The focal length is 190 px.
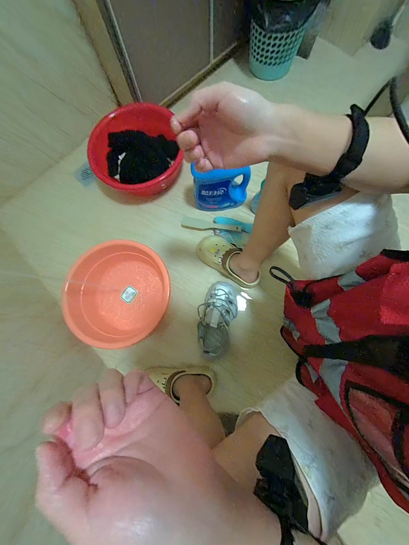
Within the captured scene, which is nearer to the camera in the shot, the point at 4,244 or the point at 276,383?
the point at 276,383

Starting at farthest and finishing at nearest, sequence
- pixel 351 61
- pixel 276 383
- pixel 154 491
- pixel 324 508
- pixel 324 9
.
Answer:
pixel 351 61 > pixel 324 9 > pixel 276 383 > pixel 324 508 > pixel 154 491

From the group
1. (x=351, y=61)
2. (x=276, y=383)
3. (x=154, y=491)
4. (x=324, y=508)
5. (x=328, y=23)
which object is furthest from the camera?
(x=351, y=61)

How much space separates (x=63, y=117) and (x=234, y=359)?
3.579 feet

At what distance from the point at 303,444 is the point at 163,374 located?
1.446ft

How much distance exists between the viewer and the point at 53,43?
60.1 cm

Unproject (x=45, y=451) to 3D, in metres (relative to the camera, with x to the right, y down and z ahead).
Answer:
(-0.100, 0.112, 0.122)

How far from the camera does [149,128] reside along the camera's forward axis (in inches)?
28.81

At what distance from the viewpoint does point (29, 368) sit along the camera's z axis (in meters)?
0.441

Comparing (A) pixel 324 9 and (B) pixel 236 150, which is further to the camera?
(A) pixel 324 9

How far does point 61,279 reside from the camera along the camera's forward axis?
2.450 feet

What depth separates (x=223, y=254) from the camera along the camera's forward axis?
65.6 cm

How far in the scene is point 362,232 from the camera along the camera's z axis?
1.059 ft

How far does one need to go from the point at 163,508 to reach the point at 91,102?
111.8 cm

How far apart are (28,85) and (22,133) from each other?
6.04 inches

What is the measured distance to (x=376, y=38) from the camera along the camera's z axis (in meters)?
0.826

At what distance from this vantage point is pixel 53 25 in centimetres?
57.5

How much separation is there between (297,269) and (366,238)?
37.6cm

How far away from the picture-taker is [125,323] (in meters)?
0.693

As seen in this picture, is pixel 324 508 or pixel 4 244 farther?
pixel 4 244

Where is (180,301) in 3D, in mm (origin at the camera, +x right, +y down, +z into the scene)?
(-86, 104, 711)

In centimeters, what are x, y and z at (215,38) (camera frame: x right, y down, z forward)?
(4.3, -91.0, 75.6)

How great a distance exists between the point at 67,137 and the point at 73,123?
61mm
